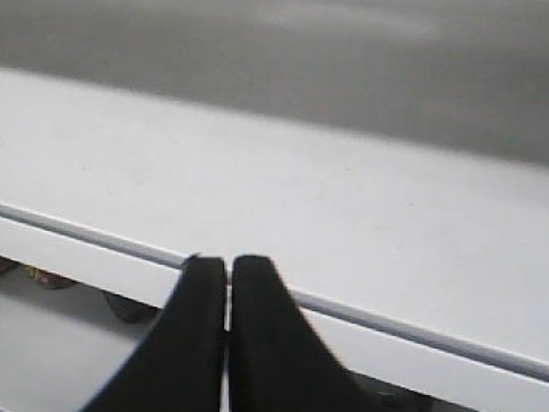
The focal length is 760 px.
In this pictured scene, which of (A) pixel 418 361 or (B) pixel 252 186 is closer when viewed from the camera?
(A) pixel 418 361

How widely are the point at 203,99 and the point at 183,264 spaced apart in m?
0.16

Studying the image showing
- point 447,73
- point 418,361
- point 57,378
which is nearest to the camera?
point 418,361

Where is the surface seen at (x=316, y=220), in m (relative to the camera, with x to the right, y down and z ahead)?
(0.024, 0.008, 0.438)

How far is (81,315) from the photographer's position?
804mm

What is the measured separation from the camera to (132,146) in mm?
511

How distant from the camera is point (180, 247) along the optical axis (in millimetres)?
434

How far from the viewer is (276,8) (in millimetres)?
644

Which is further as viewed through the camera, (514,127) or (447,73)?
(447,73)

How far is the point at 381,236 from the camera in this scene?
42.5 cm

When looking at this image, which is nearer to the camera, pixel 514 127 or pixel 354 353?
pixel 354 353

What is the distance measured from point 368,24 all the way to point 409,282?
0.909 ft

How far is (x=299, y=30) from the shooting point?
609 millimetres

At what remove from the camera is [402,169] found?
0.47 m

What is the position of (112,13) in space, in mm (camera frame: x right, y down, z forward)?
(-148, -175, 671)

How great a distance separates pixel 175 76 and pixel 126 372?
50.8cm

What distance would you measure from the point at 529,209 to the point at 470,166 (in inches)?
1.84

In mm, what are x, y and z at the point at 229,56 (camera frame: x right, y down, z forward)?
(-35, -118, 590)

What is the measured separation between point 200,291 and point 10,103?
1.693 feet

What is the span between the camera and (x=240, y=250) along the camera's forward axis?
16.79 inches

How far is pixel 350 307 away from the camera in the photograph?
391mm

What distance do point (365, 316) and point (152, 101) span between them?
0.25m

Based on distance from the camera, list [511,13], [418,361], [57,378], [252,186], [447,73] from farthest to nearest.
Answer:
[57,378] > [511,13] > [447,73] > [252,186] > [418,361]
